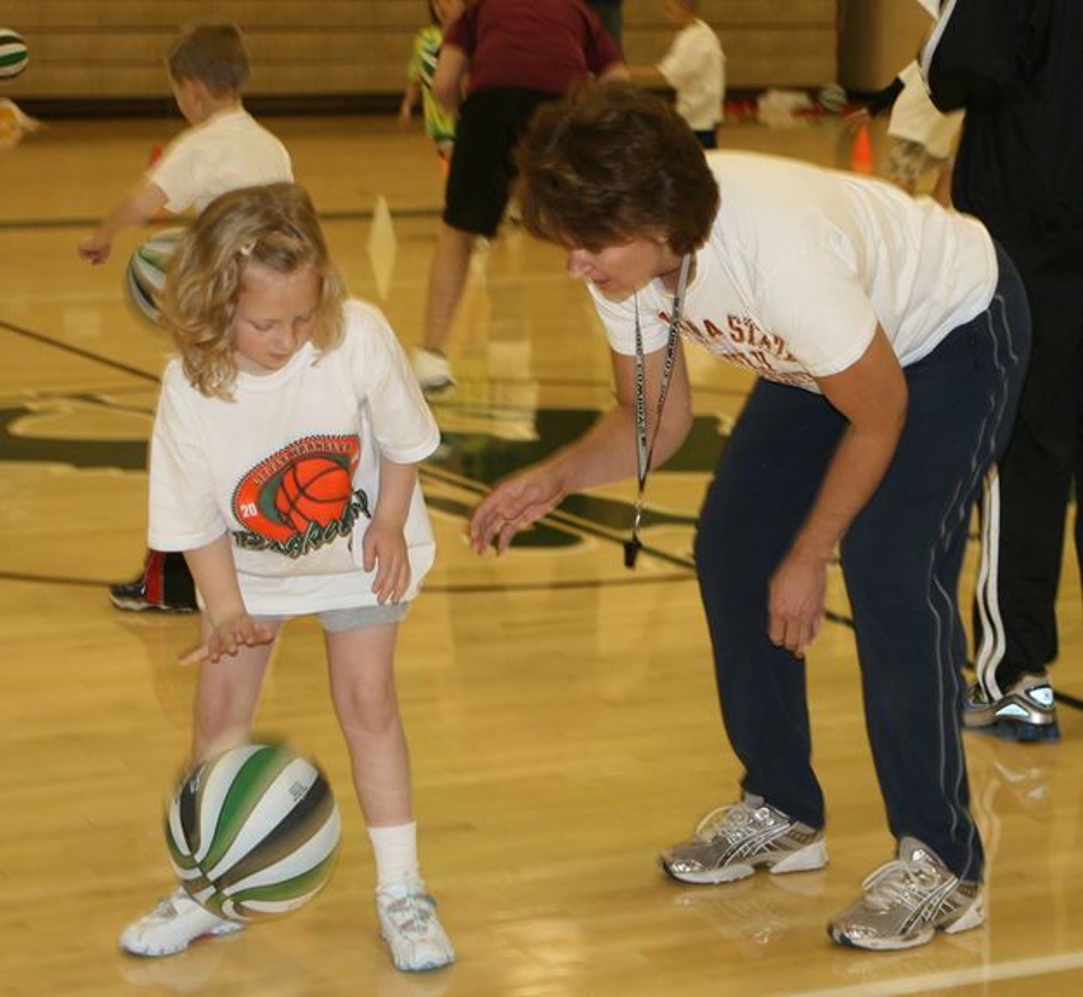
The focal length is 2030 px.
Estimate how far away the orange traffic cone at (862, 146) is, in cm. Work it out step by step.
Edges: (862, 125), (861, 173)
Actual span ≈ 35.0 cm
Span in pixels = √((862 − 861)² + (173 − 125)²) = 48 px
Distance from the camera = focal length × actual span / span in pixels = 2030 × 35.0 / 48 = 1480.2 cm
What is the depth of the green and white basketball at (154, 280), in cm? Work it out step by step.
Edges: (177, 226), (151, 323)
Actual span ≈ 25.5 cm
Span in pixels = √((177 − 151)² + (323 − 226)²) = 100 px
Distance from the camera = focal length × actual span / span in pixels = 2030 × 25.5 / 100 = 517.6 cm
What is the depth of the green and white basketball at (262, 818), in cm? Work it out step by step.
Edges: (255, 741), (254, 918)
Actual span ≈ 27.5 cm
Span in pixels = √((255 − 254)² + (918 − 741)²) = 177 px
Distance from the camera = focal length × actual span / span in pixels = 2030 × 27.5 / 177 = 315.4 cm
